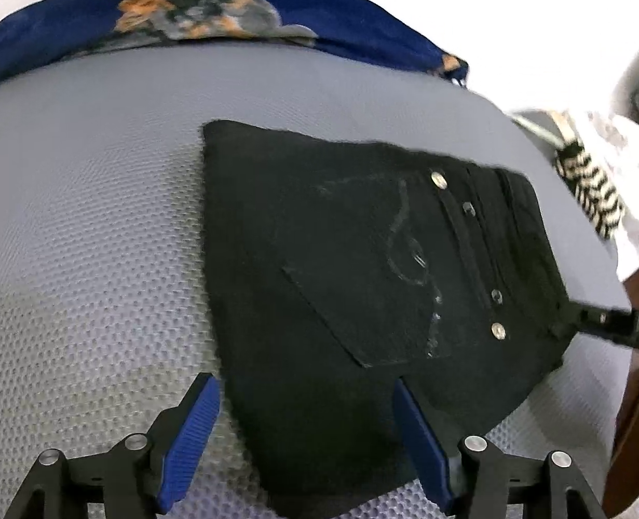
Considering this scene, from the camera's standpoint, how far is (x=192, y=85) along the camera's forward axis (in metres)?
0.284

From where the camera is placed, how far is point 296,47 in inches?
16.17

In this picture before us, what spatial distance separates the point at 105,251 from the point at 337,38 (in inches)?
17.47

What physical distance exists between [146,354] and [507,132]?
2.203 feet

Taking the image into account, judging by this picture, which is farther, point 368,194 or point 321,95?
point 321,95

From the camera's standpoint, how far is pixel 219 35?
0.350m

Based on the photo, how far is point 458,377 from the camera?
0.515 feet

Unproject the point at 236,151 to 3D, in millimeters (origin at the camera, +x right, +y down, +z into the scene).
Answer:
(-51, -70, 191)

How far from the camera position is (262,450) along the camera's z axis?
0.123m

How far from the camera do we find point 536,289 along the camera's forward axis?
0.201 meters

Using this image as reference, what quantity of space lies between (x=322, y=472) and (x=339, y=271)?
0.327 feet

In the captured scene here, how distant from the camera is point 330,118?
31.2 cm

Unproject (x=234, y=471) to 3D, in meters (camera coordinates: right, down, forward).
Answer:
(-0.040, 0.099, 0.122)

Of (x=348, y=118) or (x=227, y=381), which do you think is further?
(x=348, y=118)

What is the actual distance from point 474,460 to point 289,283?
4.58 inches

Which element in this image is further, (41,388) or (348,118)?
(348,118)

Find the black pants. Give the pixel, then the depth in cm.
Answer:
(365, 276), 17.1 cm

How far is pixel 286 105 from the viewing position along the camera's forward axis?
0.303 m
